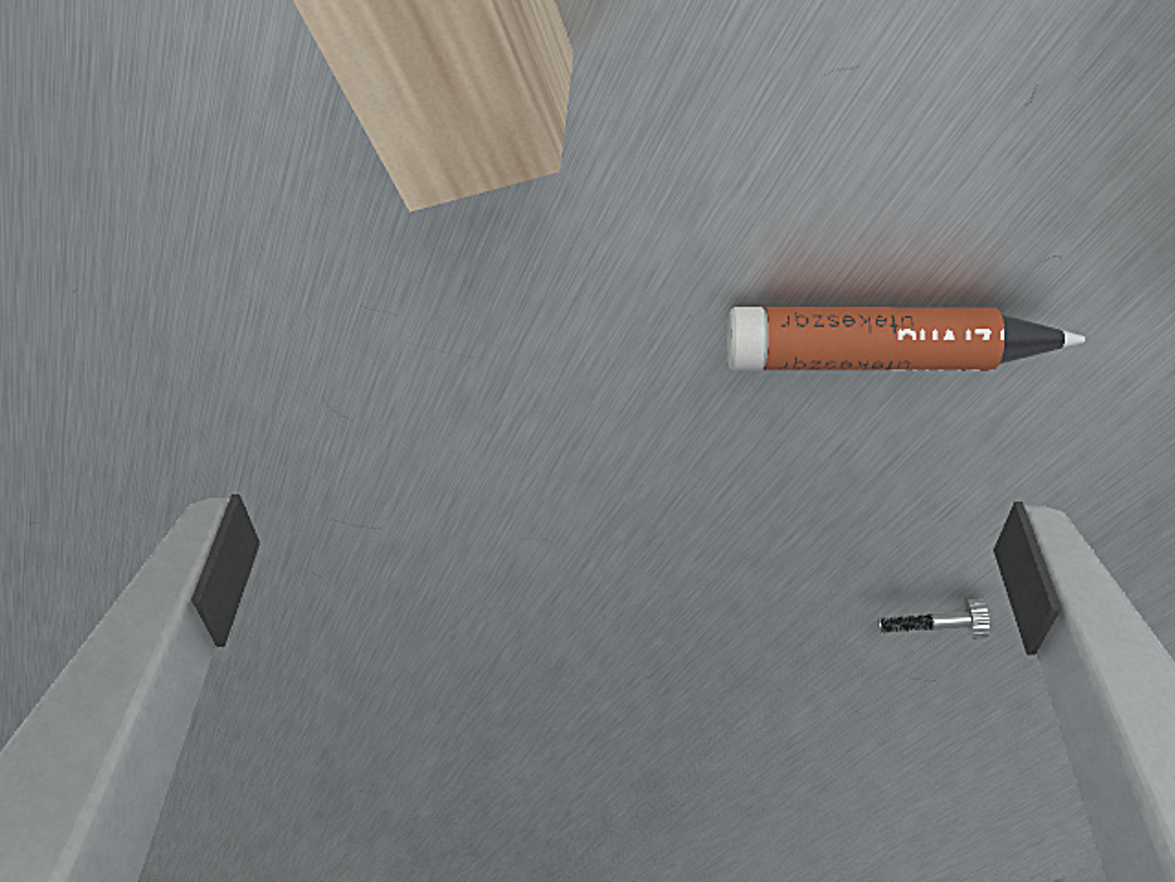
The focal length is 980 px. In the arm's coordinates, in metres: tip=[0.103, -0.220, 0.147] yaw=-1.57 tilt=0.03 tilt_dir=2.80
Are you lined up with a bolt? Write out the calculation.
Bolt: pixel (944, 620)
Where the gripper would land: (636, 48)
Gap right in the picture ≈ 0.115 m
Gap up in the picture ≈ -0.210 m
Picture right, in the arm's axes = (cos(yaw), sin(yaw)) = (cos(-1.57), sin(-1.57)) = (0.001, -1.000)
Picture up, in the arm's axes = (-sin(yaw), cos(yaw)) = (1.000, 0.001)
Move = gap right * picture right + gap up * picture up = 0.115 * (0.001, -1.000) + (-0.210) * (1.000, 0.001) = (-0.210, -0.115) m
Target = tip + move = (0.103, -0.220) + (-0.210, -0.115) = (-0.107, -0.335) m
Length of the move = sqrt((-0.210)^2 + (-0.115)^2) = 0.239 m
Lined up (within 0.02 m)? 0.239 >= 0.02, so no
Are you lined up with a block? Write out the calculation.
Block: pixel (450, 89)
Where the gripper would land: (636, 48)
Gap right in the picture ≈ -0.032 m
Gap up in the picture ≈ 0.014 m (measured parallel to the ground, though from here the point appears below the landing spot)
Picture right, in the arm's axes = (cos(yaw), sin(yaw)) = (cos(-1.57), sin(-1.57)) = (0.001, -1.000)
Picture up, in the arm's axes = (-sin(yaw), cos(yaw)) = (1.000, 0.001)
Move = gap right * picture right + gap up * picture up = -0.032 * (0.001, -1.000) + 0.014 * (1.000, 0.001) = (0.014, 0.032) m
Target = tip + move = (0.103, -0.220) + (0.014, 0.032) = (0.117, -0.188) m
Length of the move = sqrt(0.014^2 + 0.032^2) = 0.035 m
Lined up (within 0.02 m)? 0.035 >= 0.02, so no
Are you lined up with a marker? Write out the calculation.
Marker: pixel (885, 339)
Where the gripper would land: (636, 48)
Gap right in the picture ≈ 0.065 m
Gap up in the picture ≈ -0.069 m
Picture right, in the arm's axes = (cos(yaw), sin(yaw)) = (cos(-1.57), sin(-1.57)) = (0.001, -1.000)
Picture up, in the arm's axes = (-sin(yaw), cos(yaw)) = (1.000, 0.001)
Move = gap right * picture right + gap up * picture up = 0.065 * (0.001, -1.000) + (-0.069) * (1.000, 0.001) = (-0.069, -0.065) m
Target = tip + move = (0.103, -0.220) + (-0.069, -0.065) = (0.034, -0.285) m
Length of the move = sqrt((-0.069)^2 + (-0.065)^2) = 0.095 m
Lined up (within 0.02 m)? 0.095 >= 0.02, so no
